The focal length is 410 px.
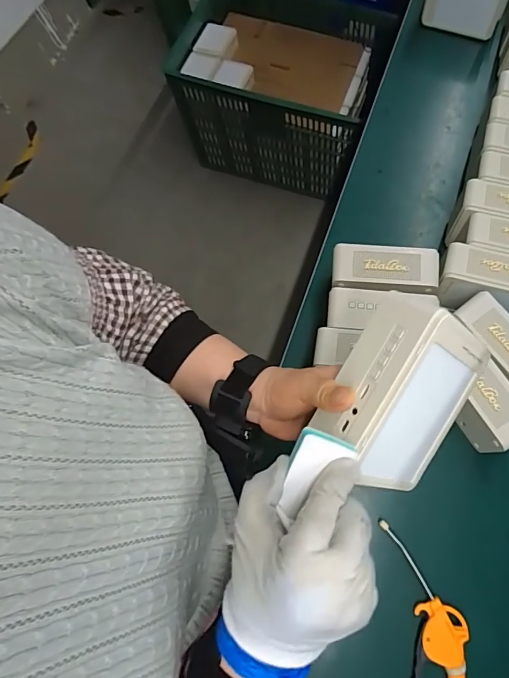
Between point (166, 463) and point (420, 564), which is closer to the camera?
point (166, 463)

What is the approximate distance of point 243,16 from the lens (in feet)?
4.715

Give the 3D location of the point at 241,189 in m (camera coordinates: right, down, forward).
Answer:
(-0.033, -0.612, 1.679)

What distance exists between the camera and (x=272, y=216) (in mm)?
1625

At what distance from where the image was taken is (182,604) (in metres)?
0.303

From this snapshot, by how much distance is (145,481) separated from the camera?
0.273 m

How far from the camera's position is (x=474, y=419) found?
0.500 meters

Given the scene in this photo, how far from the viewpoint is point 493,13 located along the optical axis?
26.74 inches

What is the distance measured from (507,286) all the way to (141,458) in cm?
45.7

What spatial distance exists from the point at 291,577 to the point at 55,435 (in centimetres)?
14.2

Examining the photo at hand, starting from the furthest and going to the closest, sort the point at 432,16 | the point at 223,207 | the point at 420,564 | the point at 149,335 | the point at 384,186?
the point at 223,207 > the point at 432,16 > the point at 384,186 > the point at 420,564 > the point at 149,335

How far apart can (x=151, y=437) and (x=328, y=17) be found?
5.276 ft

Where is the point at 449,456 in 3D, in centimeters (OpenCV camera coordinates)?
(27.4, 16.2, 53.4)

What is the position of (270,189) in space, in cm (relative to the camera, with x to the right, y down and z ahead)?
(8.3, -60.0, 162.6)

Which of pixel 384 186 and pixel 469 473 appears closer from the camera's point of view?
pixel 469 473

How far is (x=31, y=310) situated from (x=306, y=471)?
7.21 inches

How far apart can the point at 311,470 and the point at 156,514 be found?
0.331ft

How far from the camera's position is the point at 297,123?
1.251 metres

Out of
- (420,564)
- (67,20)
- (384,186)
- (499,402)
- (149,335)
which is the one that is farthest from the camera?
(67,20)

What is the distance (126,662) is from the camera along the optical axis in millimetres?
251

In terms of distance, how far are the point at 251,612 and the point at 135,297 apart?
0.247 meters

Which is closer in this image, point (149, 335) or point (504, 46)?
point (149, 335)

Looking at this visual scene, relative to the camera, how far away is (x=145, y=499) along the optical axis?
271 millimetres
